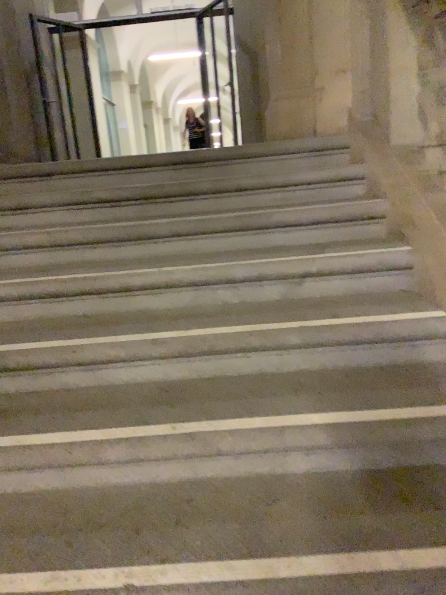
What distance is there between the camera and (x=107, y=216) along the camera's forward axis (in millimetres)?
2223

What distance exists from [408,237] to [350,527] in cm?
108

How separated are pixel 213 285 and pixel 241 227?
0.43m

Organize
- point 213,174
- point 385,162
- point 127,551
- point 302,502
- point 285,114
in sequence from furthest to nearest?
point 285,114 → point 213,174 → point 385,162 → point 302,502 → point 127,551

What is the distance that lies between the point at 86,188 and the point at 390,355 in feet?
5.58

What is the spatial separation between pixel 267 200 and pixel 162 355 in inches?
41.8

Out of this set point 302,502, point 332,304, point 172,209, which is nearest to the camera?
point 302,502

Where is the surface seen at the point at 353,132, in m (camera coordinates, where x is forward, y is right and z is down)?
(2.40, 0.64, -0.77)

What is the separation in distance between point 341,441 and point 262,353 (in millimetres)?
383

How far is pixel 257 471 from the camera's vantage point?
1.29 metres

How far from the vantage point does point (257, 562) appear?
1.00 meters

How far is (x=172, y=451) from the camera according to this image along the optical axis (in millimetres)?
1279

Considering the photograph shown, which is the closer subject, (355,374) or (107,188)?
(355,374)

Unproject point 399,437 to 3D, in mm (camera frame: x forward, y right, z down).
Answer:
(1238, 447, 367)

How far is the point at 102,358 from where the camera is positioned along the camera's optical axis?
1.60 m

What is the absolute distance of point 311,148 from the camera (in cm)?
261

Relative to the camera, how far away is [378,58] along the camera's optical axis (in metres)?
2.11

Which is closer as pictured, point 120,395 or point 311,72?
point 120,395

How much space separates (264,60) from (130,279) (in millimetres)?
1967

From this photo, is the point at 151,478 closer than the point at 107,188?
Yes

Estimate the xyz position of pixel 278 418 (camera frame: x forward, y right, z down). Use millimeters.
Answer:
(1266, 146, 328)

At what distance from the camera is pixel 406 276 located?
1811 millimetres

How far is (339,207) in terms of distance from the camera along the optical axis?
7.12 feet
